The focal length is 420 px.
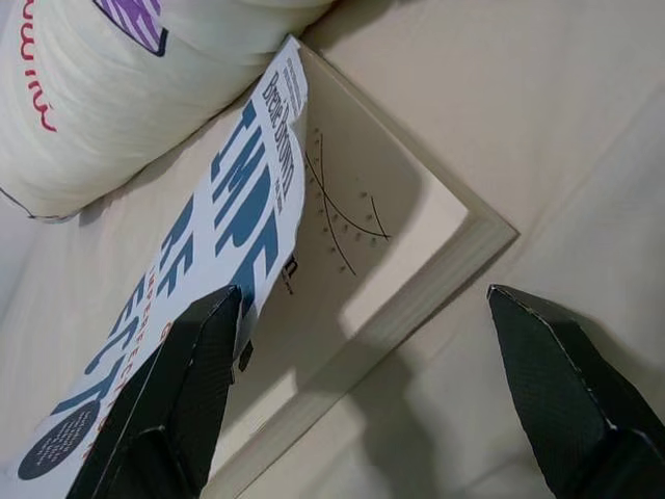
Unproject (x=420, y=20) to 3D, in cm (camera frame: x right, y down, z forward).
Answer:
(3.4, -8.7, 16.1)

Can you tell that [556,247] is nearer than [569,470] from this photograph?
No

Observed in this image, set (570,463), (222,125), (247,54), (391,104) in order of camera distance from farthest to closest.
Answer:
(222,125), (247,54), (391,104), (570,463)

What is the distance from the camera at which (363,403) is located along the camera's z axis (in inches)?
5.21

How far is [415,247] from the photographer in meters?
0.108

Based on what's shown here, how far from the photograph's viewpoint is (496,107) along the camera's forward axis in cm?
12.4

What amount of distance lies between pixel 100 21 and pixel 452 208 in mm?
204

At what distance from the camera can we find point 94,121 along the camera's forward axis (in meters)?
0.269

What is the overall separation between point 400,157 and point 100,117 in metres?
0.227

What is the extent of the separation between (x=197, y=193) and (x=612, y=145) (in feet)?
0.558

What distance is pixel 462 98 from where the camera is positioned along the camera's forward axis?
13.4 centimetres

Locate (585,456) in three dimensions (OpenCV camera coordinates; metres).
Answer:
(0.043, 0.035, 0.071)

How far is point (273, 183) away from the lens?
13.1cm

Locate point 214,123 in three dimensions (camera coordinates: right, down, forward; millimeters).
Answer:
(-79, -83, 283)

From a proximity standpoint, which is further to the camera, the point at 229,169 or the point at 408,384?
the point at 229,169

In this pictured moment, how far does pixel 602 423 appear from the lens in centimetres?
6.7

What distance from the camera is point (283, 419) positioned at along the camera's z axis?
0.131 metres

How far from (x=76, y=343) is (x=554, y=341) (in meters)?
0.355

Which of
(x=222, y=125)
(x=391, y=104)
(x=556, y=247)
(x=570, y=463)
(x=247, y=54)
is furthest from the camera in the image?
(x=222, y=125)

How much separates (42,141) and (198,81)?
16.0 cm

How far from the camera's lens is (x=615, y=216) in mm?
100

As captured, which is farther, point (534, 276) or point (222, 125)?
point (222, 125)

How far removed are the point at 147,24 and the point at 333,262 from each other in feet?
0.500
